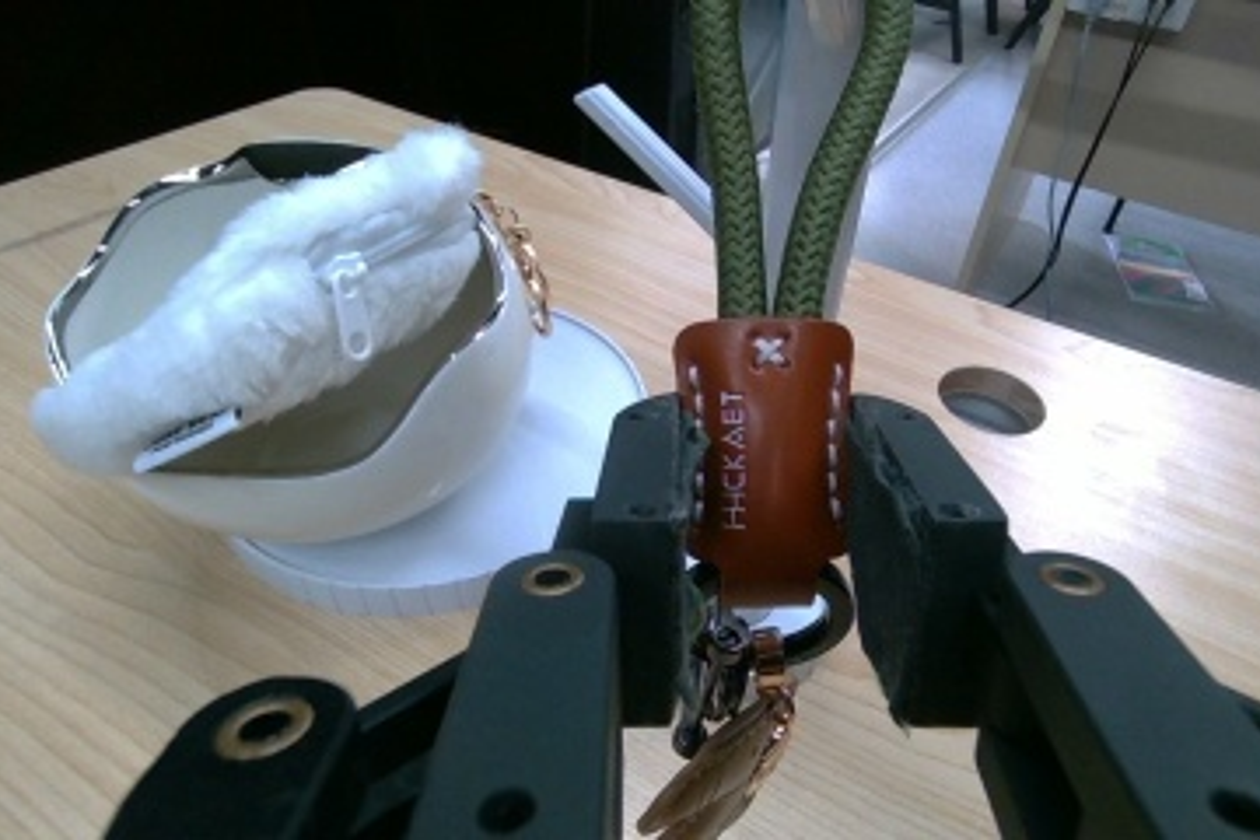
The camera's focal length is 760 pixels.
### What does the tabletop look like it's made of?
Light-coloured wood

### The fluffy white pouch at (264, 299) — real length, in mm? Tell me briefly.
Around 114mm long.

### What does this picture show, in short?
A gripper holds a green cord with a leather tab above a wooden table, beside a white bowl with a fluffy white zippered item in it.

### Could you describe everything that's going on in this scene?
A dark two-jawed gripper is holding a brown leather tab attached to a green braided cord, with metal charms hanging below it. To the left, a fluffy white zippered item rests in a white bowl with a wavy, shiny rim, near a round white base on a light wooden table. Beyond the table there is a floor with some furniture and cables.

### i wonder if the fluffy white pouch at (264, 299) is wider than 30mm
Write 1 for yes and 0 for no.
1

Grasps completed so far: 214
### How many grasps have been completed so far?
214 grasps

